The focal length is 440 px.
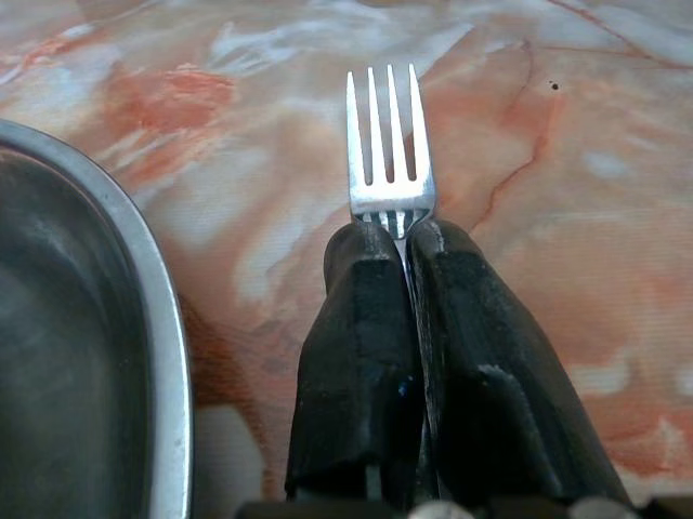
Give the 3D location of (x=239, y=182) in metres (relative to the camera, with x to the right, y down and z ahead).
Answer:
(-0.031, -0.022, 0.131)

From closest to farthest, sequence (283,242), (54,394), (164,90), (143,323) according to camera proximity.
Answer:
(143,323), (54,394), (283,242), (164,90)

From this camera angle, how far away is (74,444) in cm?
8.6

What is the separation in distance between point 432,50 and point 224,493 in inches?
6.63

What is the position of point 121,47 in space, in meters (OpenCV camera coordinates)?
(-0.096, -0.090, 0.187)

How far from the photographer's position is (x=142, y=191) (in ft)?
0.43

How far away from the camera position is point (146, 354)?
0.07 metres

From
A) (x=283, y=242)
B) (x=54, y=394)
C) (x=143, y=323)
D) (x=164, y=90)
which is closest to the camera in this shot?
(x=143, y=323)

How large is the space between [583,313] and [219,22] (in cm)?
19.1

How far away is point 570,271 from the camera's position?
108mm

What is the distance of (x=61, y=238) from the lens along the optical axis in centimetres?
10.1

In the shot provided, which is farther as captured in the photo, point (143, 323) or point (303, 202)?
point (303, 202)

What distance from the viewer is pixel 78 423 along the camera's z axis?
0.09m

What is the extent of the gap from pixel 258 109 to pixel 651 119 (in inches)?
5.27

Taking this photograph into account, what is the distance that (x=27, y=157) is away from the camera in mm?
95

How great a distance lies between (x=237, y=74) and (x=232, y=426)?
13.5 cm

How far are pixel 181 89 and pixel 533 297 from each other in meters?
0.14

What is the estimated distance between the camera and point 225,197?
0.417ft

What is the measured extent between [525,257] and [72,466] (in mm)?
111

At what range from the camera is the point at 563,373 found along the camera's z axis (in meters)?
0.07

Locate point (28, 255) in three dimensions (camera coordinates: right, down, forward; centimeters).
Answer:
(-7.7, 0.0, 10.6)

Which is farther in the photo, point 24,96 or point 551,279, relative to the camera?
point 24,96

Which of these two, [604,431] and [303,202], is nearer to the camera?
[604,431]
